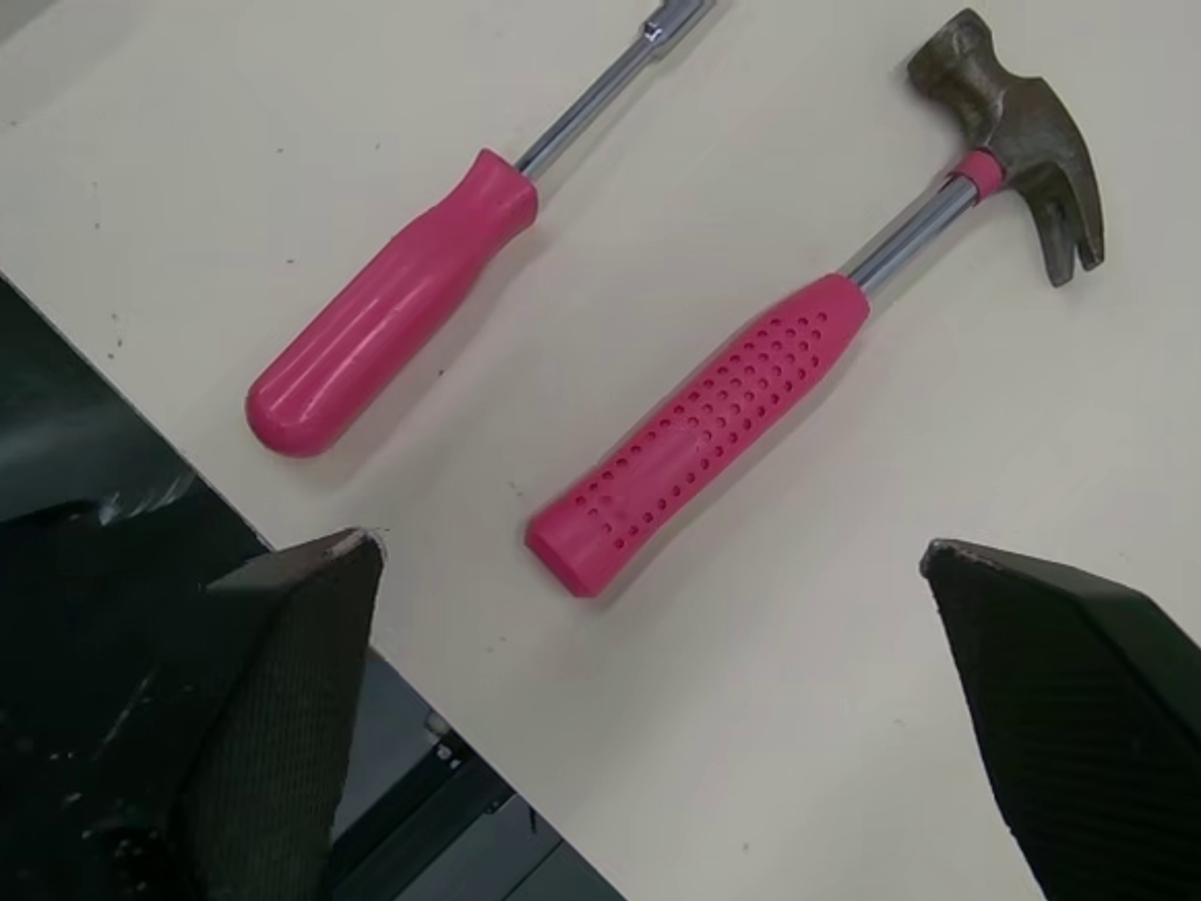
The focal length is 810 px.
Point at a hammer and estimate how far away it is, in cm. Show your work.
Pixel: (1026, 145)
Endpoints: (573, 593), (1061, 105)
Size in pixels = √((1061 - 573)² + (593 - 105)²) = 690 px
Physical size ≈ 17.4 cm
Distance from the camera = focal length · physical size / size in pixels = 810 · 17.4 / 690 = 20.4 cm
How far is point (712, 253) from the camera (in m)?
0.21
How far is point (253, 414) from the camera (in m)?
0.18
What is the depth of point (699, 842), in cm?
19.2
